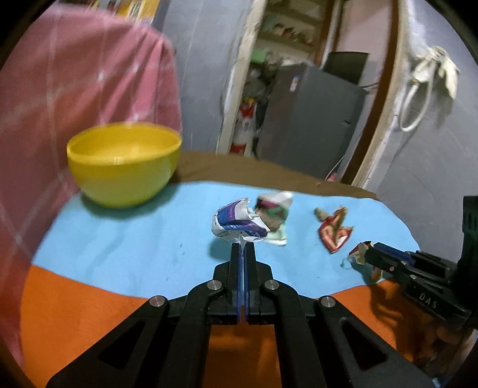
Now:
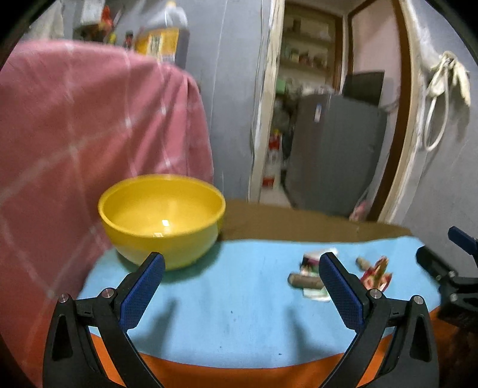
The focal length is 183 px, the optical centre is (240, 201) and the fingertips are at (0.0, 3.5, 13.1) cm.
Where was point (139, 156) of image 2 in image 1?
[109, 108]
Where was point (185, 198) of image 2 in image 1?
[146, 141]
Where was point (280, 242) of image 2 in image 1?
[236, 186]
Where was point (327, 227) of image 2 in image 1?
[287, 177]
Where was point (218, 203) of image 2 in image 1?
[174, 142]
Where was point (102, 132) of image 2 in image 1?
[77, 84]
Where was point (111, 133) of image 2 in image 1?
[85, 86]
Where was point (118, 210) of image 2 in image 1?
[85, 154]
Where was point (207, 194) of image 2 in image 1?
[166, 138]
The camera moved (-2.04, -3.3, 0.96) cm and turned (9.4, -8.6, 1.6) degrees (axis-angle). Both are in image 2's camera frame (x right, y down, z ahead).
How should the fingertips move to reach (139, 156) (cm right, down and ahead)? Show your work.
Same point in image 1: (109, 108)
Lens distortion: too large to triangulate
Depth ≈ 24.1 cm
Right of the camera ≈ -15.2 cm
Down from the camera ≈ -6.8 cm
Offset = (right, down, depth) - fingertips = (-15.2, -6.8, 24.1) - (0.0, 3.5, 13.1) = (-15.2, -10.3, 11.0) cm
If I closed now, would that point be between the fingertips? no
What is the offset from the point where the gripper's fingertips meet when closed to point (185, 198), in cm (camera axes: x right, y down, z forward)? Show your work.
Same point in image 1: (146, 141)
Lens distortion: too large to triangulate
Depth ≈ 23.8 cm
Right of the camera ≈ -7.4 cm
Down from the camera ≈ -0.4 cm
Offset = (right, down, depth) - fingertips = (-7.4, -0.4, 23.8) - (0.0, 3.5, 13.1) = (-7.4, -3.9, 10.7) cm
If I closed now, would that point be between the fingertips? no
